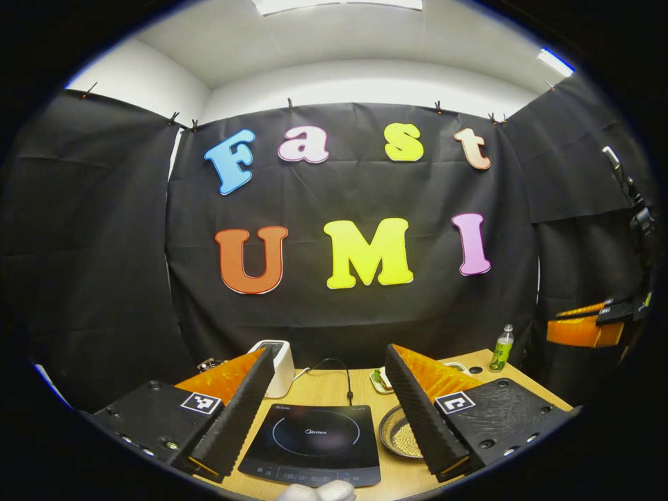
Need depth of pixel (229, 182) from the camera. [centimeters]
86.2 cm
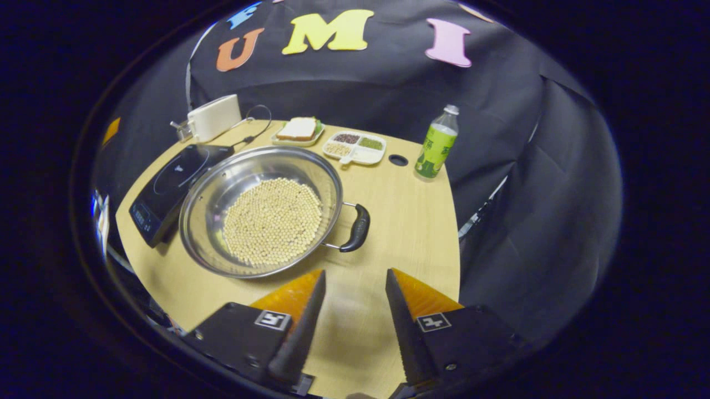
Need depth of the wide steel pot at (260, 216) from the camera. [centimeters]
28.2 cm
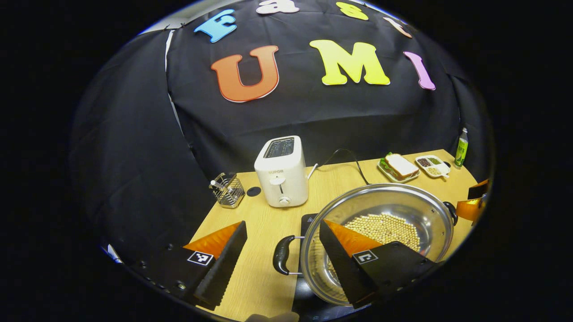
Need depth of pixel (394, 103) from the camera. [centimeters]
46.3 cm
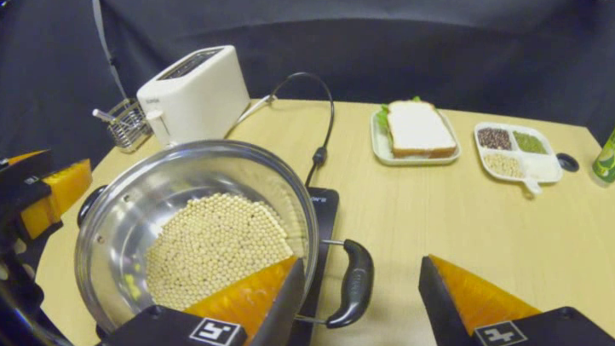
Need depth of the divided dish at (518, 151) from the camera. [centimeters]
38.0 cm
